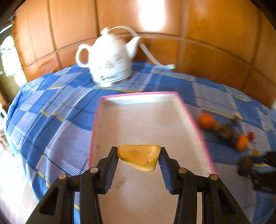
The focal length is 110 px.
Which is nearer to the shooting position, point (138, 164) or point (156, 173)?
point (138, 164)

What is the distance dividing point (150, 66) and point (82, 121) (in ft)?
1.25

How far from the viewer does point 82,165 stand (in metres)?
0.16

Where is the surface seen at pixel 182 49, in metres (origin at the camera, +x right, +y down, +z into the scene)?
(0.189, -0.272, 0.383)

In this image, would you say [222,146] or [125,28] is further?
[125,28]

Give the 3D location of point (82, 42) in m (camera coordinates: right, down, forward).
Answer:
(-0.306, -0.396, 0.457)

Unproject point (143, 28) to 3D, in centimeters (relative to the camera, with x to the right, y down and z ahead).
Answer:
(2.5, -35.6, 36.3)

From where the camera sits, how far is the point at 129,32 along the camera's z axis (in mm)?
388

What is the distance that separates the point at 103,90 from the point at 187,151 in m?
0.29

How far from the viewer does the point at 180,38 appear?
0.35 metres

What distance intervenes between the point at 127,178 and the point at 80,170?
0.291 ft

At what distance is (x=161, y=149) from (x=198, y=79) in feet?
1.35

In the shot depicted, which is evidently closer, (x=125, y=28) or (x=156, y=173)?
(x=156, y=173)

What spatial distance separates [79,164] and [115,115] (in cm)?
13.2

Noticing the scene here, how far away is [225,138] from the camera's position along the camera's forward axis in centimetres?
17.3

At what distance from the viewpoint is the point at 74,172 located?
151mm

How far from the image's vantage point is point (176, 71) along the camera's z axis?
46.3 centimetres

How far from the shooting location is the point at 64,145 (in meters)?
0.19

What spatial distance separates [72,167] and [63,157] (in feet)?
0.10

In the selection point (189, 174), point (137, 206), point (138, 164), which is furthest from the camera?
point (137, 206)

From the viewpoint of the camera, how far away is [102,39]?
10.98 inches

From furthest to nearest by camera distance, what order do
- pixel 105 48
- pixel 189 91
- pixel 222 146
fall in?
pixel 189 91 → pixel 105 48 → pixel 222 146

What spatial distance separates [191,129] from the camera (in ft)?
0.63
